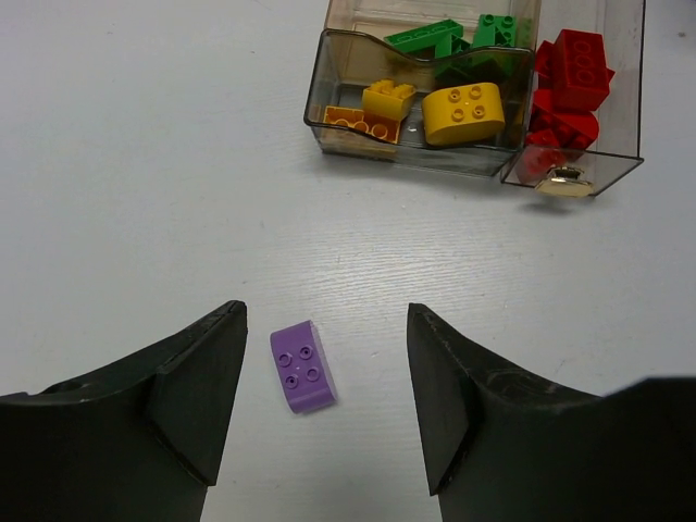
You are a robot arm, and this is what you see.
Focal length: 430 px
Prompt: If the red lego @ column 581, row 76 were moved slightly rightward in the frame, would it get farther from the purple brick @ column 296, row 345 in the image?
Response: Yes.

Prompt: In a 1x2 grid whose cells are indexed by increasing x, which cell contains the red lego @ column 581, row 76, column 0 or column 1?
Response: Column 1.

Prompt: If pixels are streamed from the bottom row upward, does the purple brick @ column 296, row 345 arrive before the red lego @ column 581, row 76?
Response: Yes.

